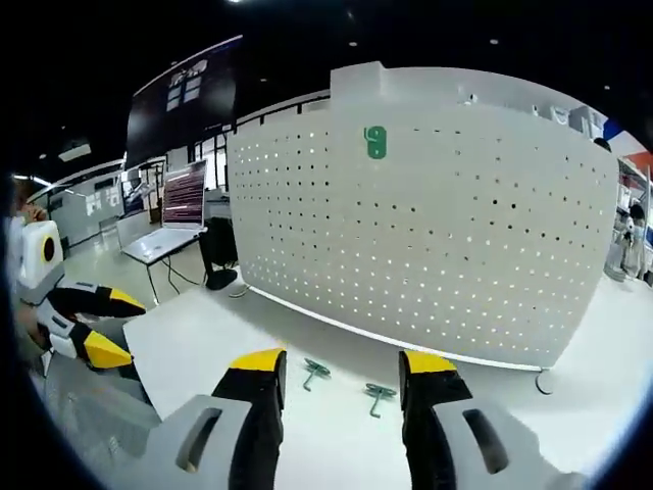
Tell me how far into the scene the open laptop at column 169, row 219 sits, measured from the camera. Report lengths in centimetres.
66.9 centimetres.

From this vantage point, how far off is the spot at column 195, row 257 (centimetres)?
246.5 centimetres.

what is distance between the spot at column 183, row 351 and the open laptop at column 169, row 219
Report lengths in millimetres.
636 millimetres.

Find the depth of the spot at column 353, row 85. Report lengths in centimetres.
222.2 centimetres.

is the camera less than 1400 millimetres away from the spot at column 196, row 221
Yes.

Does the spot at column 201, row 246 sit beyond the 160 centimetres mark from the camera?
No.

